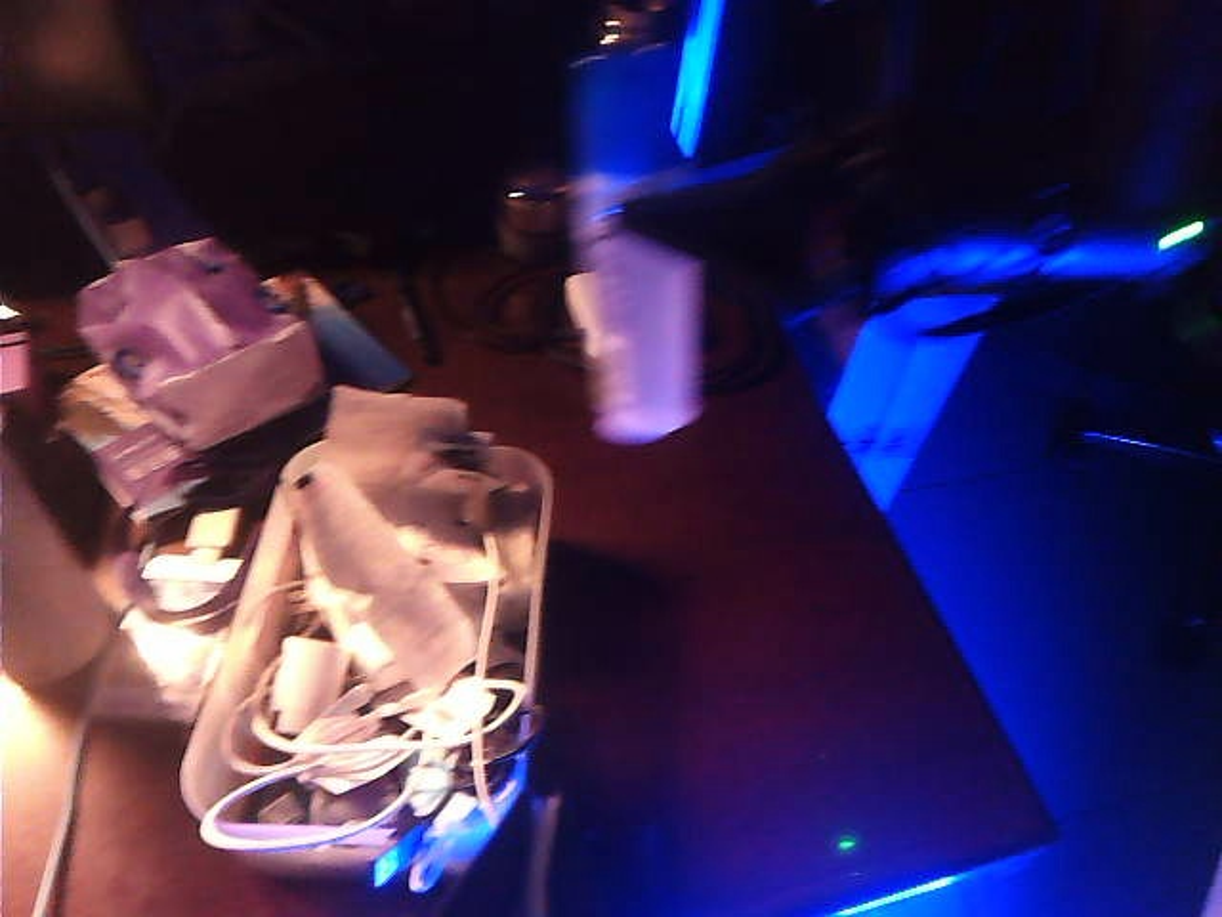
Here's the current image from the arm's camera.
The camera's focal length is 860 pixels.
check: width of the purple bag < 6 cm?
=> no
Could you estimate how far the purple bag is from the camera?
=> About 54.2 cm from the camera.
